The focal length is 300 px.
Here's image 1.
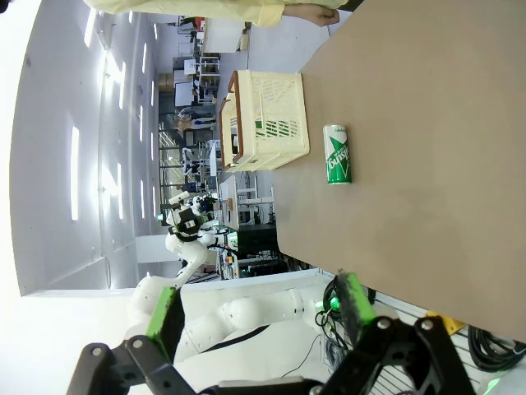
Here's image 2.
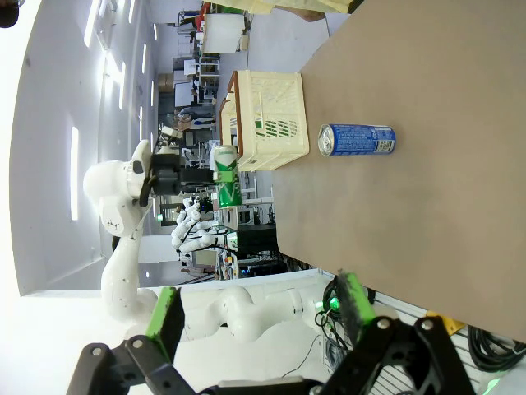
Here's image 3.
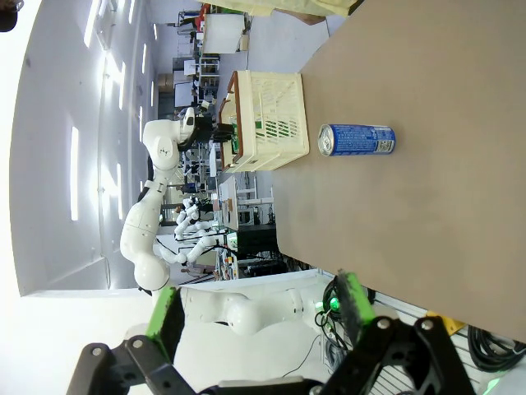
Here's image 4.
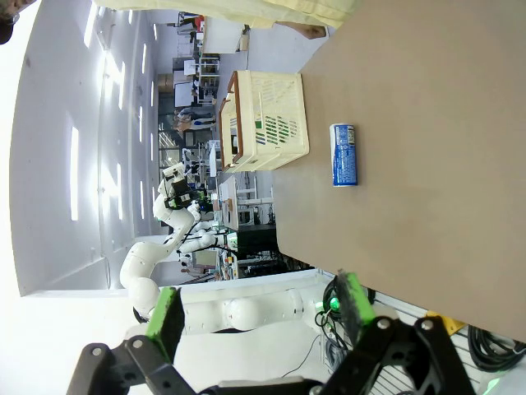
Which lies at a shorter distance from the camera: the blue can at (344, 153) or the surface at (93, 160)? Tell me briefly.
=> the blue can at (344, 153)
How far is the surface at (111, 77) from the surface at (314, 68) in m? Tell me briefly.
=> approx 4.32 m
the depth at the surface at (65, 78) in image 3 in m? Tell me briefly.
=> 2.55 m from the camera.
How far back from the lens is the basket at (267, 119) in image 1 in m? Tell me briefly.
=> Somewhere near 0.80 m.
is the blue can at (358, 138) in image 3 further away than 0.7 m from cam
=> no
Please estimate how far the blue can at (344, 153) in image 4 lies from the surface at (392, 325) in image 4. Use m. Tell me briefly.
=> Around 0.53 m, point to point.
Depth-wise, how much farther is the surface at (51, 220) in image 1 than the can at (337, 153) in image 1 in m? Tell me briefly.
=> 1.77 m.
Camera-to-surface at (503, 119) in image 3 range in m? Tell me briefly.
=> I'd say 0.27 m.
